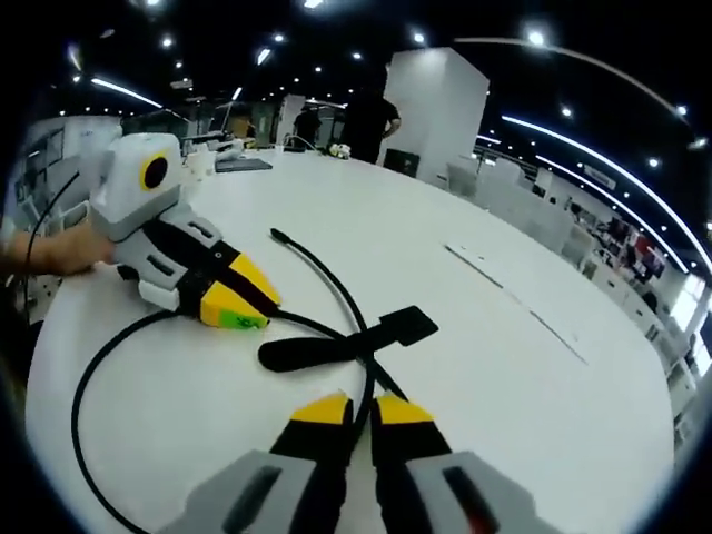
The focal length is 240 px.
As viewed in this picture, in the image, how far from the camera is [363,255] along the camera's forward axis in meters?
0.284

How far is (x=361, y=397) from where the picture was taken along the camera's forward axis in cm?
13.2

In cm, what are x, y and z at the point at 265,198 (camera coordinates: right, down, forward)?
(-18.1, -16.4, 40.9)

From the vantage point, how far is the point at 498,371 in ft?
0.544

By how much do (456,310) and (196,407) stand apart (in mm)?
239

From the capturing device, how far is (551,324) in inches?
9.36

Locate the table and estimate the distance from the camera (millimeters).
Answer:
(534, 423), 120 millimeters

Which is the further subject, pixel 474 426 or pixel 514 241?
pixel 514 241

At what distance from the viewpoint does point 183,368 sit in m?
0.113

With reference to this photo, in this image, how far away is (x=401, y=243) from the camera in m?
0.340

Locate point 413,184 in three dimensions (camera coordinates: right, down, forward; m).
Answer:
(0.244, -0.440, 0.956)

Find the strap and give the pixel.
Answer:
[334, 347]

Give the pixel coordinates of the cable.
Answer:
(338, 283)

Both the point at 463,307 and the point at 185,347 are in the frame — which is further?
the point at 463,307

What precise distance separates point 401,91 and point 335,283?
11.168 ft

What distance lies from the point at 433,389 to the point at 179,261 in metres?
0.202

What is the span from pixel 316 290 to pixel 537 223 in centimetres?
95.6

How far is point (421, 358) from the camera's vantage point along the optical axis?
0.548ft

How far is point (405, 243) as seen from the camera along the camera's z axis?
13.65 inches

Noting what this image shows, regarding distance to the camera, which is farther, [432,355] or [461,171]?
[461,171]
